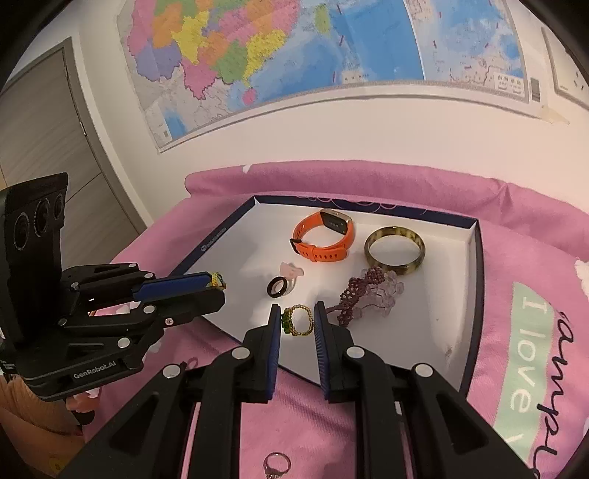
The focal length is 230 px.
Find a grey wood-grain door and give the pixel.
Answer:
[41, 133]

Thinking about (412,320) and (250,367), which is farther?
(412,320)

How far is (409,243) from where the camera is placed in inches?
8.28

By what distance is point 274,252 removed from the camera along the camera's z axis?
0.848ft

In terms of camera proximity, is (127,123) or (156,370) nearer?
(156,370)

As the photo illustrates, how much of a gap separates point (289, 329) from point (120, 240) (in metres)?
1.47

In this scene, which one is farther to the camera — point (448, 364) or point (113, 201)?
point (113, 201)

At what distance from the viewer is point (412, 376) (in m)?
0.06

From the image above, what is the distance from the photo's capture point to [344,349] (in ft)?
0.28

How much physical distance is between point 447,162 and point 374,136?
0.10 m

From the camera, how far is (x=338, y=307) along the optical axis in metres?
0.17

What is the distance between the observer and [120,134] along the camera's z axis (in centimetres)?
73.1

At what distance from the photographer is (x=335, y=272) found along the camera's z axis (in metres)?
0.21

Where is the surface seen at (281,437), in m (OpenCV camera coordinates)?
(-0.010, 0.124, 0.117)

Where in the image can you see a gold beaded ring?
(297, 321)

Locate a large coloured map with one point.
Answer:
(295, 48)

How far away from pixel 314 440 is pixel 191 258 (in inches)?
9.32

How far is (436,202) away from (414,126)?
0.10 metres

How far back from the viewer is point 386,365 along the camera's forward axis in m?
0.07

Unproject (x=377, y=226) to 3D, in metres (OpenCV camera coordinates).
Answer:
(0.089, -0.031, 0.237)
